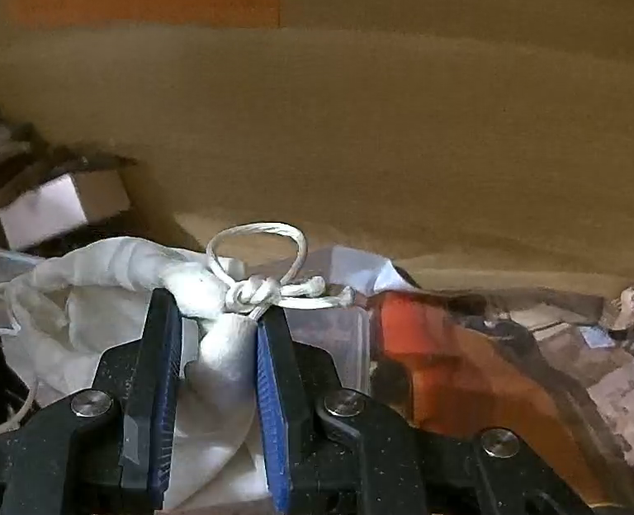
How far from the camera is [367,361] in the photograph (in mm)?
240

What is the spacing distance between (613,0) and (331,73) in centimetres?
20.0

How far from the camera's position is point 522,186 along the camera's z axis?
337 millimetres

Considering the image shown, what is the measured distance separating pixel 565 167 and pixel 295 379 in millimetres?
304

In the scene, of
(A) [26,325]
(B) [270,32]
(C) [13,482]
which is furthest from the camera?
(B) [270,32]

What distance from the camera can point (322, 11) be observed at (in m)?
0.289

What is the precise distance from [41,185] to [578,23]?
371 millimetres

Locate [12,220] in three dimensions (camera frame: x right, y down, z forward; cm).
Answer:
(-20.9, -2.1, 30.8)

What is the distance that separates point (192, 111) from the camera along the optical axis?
334mm

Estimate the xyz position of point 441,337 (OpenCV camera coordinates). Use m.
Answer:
(0.093, 0.061, 0.370)

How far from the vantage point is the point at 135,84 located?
0.327 meters

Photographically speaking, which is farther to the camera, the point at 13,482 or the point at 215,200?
the point at 215,200

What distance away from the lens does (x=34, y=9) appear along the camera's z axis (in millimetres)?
298

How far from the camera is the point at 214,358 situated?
0.377ft

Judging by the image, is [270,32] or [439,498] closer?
[439,498]

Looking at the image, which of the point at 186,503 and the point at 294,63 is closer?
the point at 186,503

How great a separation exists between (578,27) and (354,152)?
0.578 ft

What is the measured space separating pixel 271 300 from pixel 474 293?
290 millimetres

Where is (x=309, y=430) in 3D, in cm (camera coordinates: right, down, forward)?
(0.0, 2.8, 8.0)

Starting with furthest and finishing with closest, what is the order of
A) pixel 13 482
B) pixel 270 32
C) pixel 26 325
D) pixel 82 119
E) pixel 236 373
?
pixel 82 119
pixel 270 32
pixel 26 325
pixel 236 373
pixel 13 482

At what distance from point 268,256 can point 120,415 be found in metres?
0.311

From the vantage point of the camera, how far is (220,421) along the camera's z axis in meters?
0.125

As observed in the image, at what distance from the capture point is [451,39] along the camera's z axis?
290 millimetres
